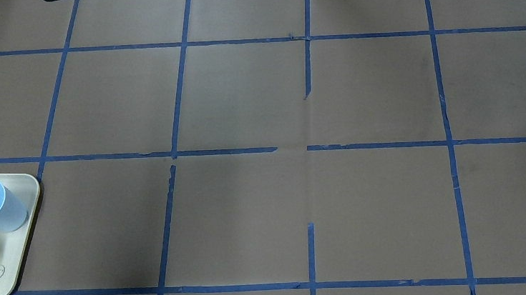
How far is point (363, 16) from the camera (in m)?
0.994
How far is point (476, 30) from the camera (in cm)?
96.6
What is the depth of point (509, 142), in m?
0.868
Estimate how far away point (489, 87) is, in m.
0.912
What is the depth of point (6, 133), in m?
0.937
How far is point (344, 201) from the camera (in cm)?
83.9
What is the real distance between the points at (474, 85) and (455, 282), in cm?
36.5
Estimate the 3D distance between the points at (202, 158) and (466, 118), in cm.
47.6
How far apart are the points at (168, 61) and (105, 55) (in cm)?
12.9
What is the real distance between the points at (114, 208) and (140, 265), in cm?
11.6
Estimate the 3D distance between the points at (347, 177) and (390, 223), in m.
0.107
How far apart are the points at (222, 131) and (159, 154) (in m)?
0.121
